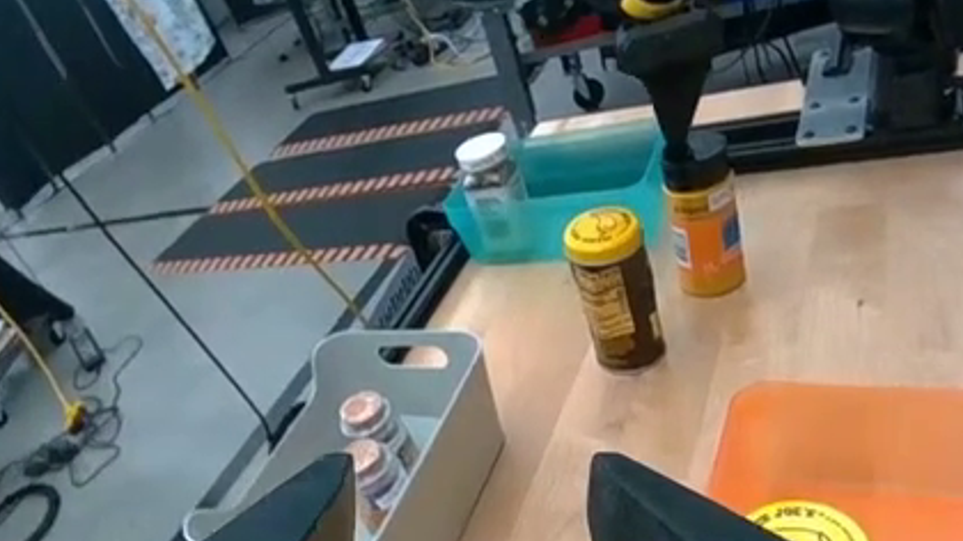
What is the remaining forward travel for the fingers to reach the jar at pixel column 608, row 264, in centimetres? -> 36.9 cm.
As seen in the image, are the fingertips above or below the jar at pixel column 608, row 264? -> Below.
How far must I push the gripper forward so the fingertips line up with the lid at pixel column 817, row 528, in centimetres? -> 13.3 cm.
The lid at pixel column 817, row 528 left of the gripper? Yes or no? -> No.
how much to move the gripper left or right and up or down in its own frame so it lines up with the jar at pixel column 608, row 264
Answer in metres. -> Right: 0.119 m, down: 0.044 m.
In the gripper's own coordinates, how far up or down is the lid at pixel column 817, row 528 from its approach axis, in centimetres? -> Down: 8.9 cm.
